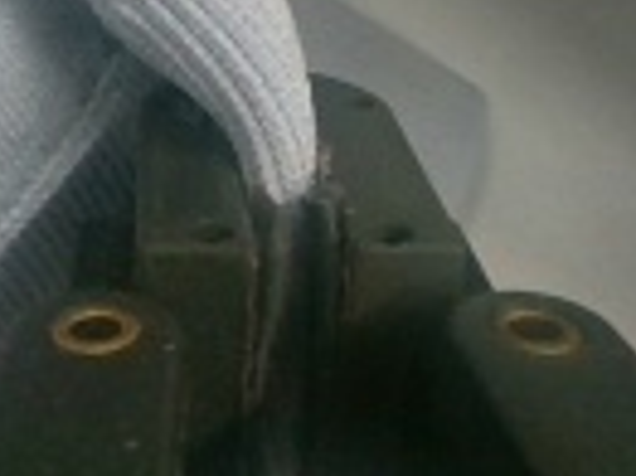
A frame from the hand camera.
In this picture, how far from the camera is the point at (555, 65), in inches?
7.4 inches
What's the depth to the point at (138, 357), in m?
0.072 meters
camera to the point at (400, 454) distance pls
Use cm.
8.9 centimeters
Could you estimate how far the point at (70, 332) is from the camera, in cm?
7.5 centimeters
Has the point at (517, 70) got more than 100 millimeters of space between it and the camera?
Yes
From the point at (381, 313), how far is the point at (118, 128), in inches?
2.3 inches
